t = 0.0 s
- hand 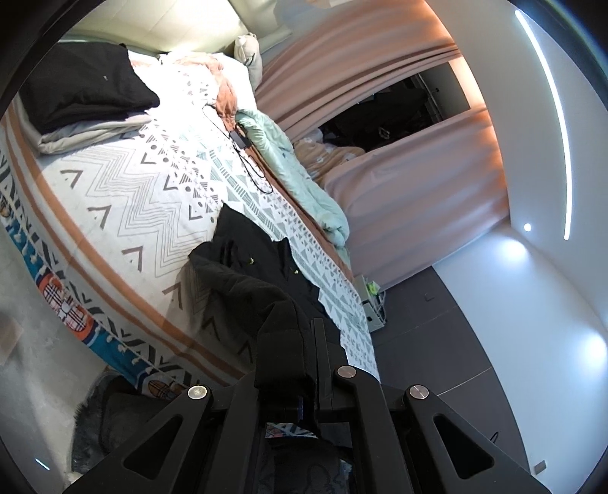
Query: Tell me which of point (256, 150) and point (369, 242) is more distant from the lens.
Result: Point (369, 242).
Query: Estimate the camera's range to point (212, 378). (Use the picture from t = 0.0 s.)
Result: Around 30.5 cm.
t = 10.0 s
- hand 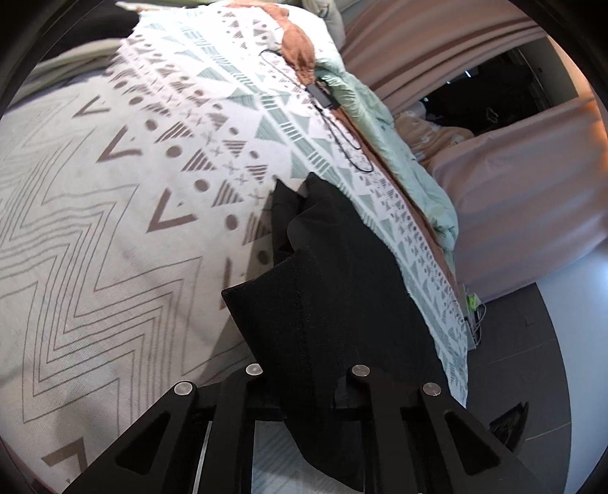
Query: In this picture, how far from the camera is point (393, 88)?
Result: Around 101.3 cm.
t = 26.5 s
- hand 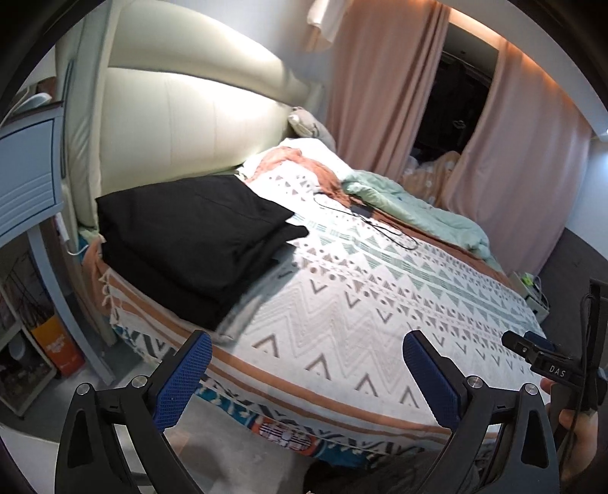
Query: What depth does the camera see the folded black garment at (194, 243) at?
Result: Around 27.4 cm.
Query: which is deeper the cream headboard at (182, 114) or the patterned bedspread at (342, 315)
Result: The cream headboard.
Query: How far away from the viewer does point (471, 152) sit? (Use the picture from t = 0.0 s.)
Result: Around 149.9 cm.
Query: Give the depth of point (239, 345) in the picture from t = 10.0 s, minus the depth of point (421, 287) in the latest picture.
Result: -49.1 cm.
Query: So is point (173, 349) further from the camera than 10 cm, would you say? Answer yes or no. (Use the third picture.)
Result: Yes.
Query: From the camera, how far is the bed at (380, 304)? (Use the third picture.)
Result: Around 51.7 cm.
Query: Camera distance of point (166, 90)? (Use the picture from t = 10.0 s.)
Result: Around 19.3 cm.
